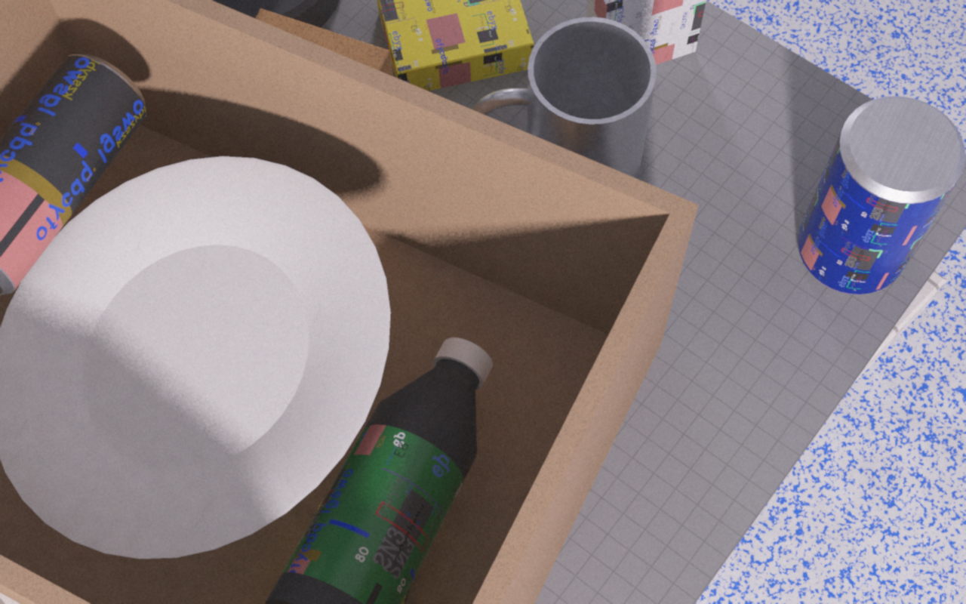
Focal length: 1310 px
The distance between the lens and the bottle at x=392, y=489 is 0.647 metres.
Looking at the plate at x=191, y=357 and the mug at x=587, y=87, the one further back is the mug.
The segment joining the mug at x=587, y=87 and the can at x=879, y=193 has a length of 0.200 metres.
